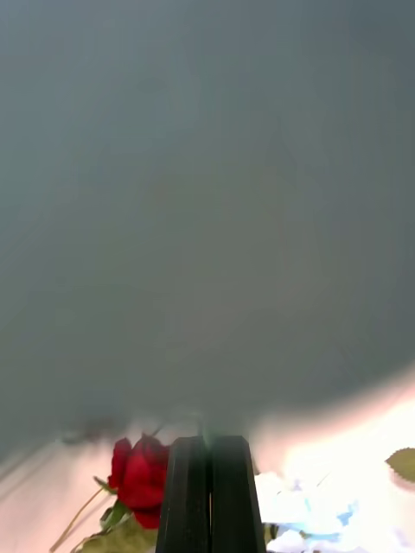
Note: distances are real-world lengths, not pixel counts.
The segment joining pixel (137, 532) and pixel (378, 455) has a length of 0.26 m.
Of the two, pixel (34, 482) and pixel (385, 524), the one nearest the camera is pixel (385, 524).
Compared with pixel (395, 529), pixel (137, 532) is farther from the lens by 0.07 m.
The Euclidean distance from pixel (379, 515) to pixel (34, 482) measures 0.43 m.
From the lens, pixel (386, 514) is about 0.29 m away.
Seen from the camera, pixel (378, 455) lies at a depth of 0.32 m.
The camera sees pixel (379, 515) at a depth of 0.29 m.
